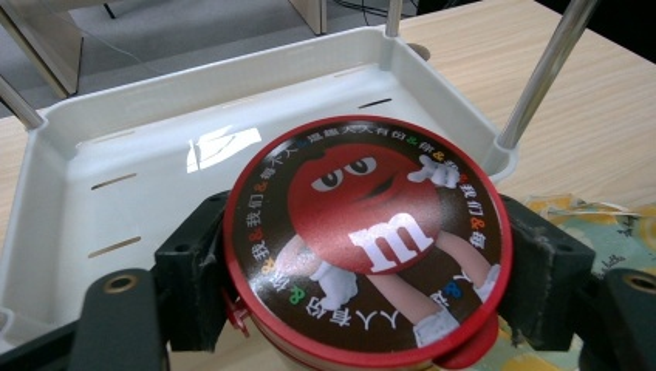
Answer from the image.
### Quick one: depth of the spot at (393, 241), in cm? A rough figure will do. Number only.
8

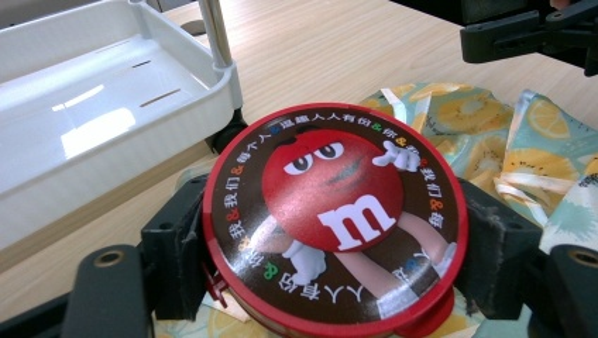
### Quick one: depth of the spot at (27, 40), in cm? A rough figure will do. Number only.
28

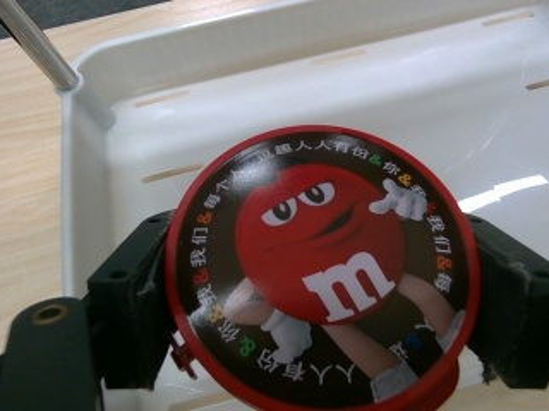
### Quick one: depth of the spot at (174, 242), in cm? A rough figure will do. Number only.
8

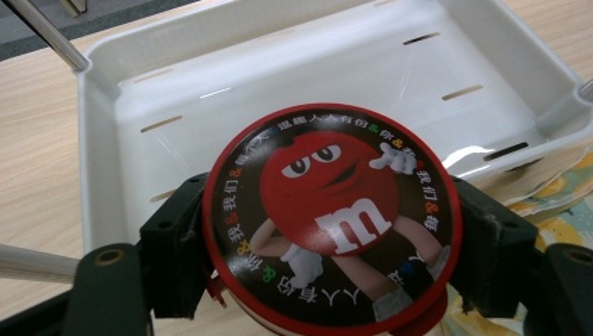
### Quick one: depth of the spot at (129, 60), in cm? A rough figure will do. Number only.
26

